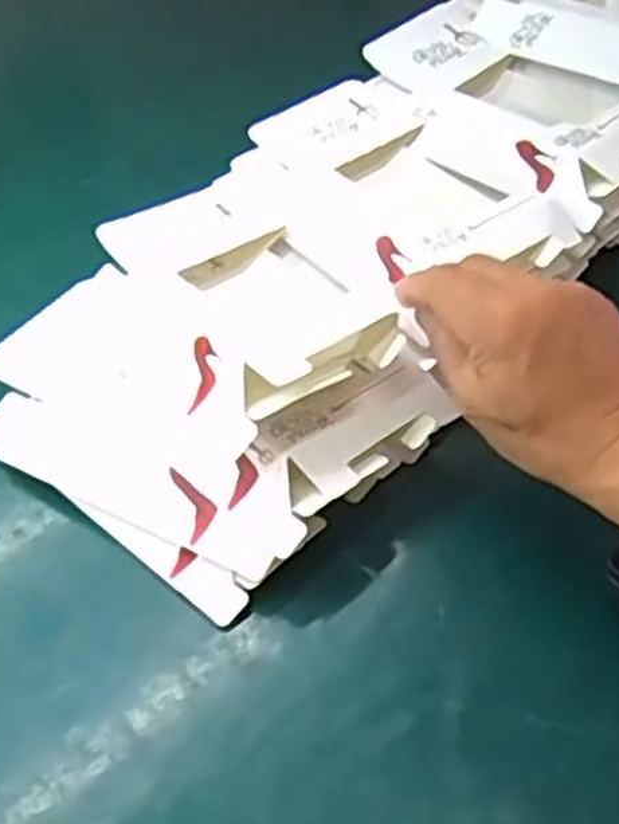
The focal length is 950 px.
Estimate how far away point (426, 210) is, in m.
0.579
